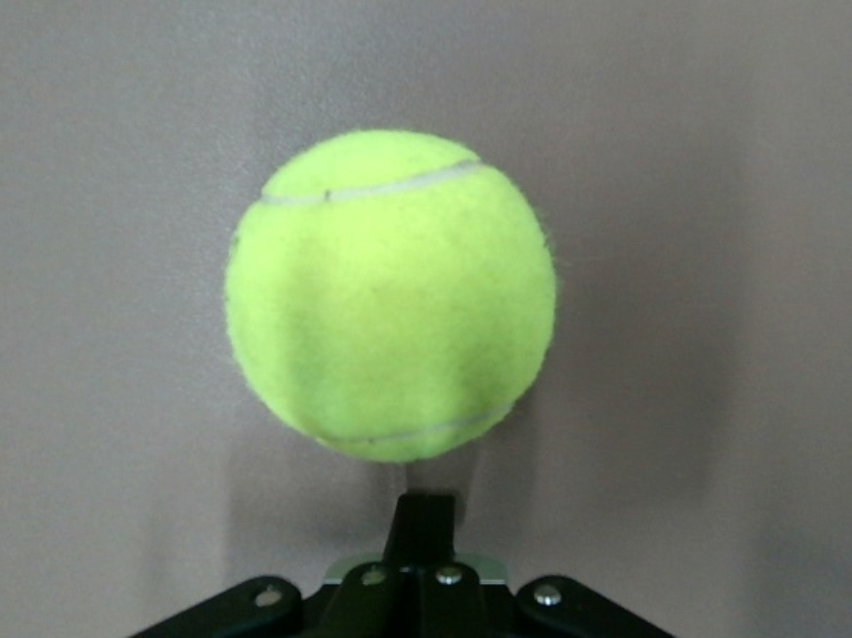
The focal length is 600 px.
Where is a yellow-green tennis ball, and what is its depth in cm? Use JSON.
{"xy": [390, 281], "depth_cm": 10.0}
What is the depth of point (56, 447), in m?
0.15
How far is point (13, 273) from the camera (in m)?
0.14
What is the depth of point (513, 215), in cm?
11.2
